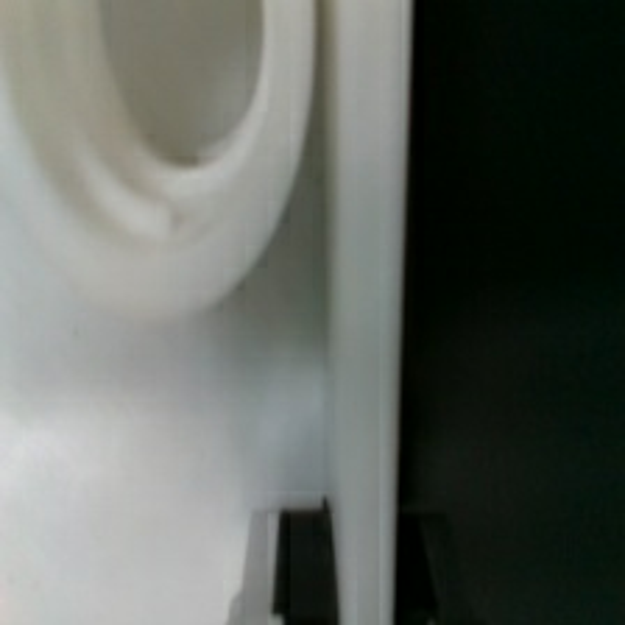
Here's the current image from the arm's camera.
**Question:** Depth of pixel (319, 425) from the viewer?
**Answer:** Around 7.9cm

